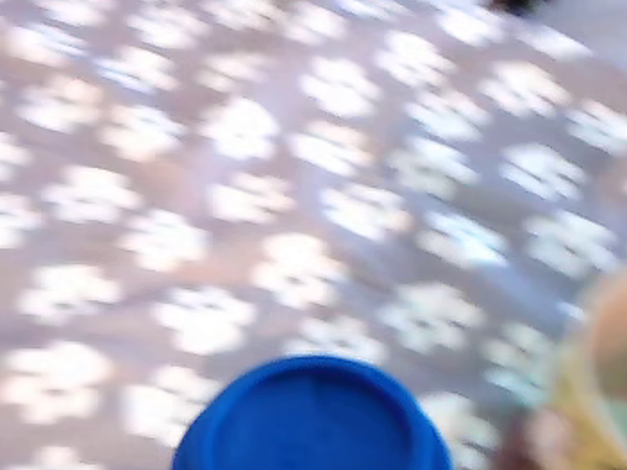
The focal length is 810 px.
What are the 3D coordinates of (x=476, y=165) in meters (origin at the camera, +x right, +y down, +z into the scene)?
(0.071, -0.030, 0.363)

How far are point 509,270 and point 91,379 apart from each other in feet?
0.545

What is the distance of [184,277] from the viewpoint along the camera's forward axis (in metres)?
0.312

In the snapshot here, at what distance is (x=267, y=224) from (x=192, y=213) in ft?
0.103

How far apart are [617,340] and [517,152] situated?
5.36 inches

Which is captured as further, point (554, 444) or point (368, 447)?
point (554, 444)

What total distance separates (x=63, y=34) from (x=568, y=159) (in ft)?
0.808

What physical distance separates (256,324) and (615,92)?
21.1 cm

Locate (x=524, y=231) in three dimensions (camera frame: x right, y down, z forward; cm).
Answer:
(8.6, -0.1, 34.0)

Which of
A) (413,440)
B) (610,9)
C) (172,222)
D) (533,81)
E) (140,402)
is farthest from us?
(610,9)

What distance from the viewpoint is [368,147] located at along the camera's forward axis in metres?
0.366

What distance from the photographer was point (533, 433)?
0.258 m

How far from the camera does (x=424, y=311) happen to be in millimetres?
311

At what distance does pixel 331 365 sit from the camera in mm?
99

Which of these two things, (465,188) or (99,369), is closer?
(99,369)

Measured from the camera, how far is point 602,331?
0.786ft

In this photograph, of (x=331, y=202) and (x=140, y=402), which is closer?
(x=140, y=402)

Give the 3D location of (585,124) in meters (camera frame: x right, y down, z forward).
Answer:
(0.123, -0.050, 0.383)

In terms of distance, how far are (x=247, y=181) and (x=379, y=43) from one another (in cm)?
11.0

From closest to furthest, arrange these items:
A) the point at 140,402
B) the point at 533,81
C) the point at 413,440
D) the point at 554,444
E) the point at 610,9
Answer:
the point at 413,440
the point at 554,444
the point at 140,402
the point at 533,81
the point at 610,9

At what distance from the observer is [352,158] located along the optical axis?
360 mm

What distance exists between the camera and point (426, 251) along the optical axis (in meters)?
0.329

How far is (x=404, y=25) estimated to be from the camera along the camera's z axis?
415mm
